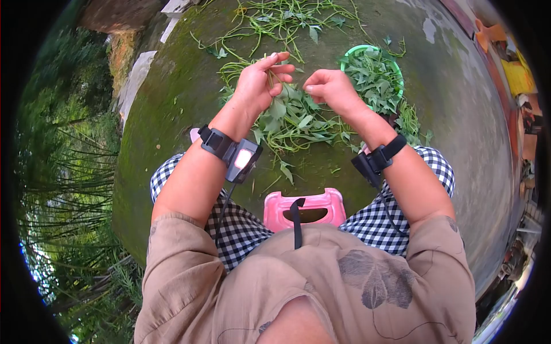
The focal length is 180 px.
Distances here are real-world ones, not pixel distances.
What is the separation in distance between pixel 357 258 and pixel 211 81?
2.788 feet

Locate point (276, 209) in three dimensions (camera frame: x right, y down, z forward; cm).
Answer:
(-2.1, 14.0, 67.9)

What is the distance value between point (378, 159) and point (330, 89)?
0.142 m

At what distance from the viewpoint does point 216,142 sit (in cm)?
24.8

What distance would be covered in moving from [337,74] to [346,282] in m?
0.320

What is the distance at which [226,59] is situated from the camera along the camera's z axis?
0.664 meters

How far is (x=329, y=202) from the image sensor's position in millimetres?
664

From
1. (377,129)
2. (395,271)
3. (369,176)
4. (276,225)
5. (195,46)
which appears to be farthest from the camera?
(195,46)

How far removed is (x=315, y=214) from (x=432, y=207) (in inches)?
24.66

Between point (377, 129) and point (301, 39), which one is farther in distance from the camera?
point (301, 39)

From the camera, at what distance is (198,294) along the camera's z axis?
0.145 meters

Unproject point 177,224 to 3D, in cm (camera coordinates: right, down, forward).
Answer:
(-15.0, 7.3, 21.3)

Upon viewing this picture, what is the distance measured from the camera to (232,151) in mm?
264

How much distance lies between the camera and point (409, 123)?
0.632 metres

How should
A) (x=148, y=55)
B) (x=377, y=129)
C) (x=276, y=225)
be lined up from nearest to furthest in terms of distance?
(x=377, y=129) → (x=276, y=225) → (x=148, y=55)

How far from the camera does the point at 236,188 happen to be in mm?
828

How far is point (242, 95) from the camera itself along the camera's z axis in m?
0.260

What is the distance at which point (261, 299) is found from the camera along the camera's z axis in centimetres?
17.0

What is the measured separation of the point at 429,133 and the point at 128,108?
259.0 centimetres

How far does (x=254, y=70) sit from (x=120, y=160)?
1.272 meters

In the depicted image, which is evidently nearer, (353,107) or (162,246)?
(162,246)

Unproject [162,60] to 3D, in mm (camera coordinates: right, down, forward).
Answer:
(-670, -633, 670)
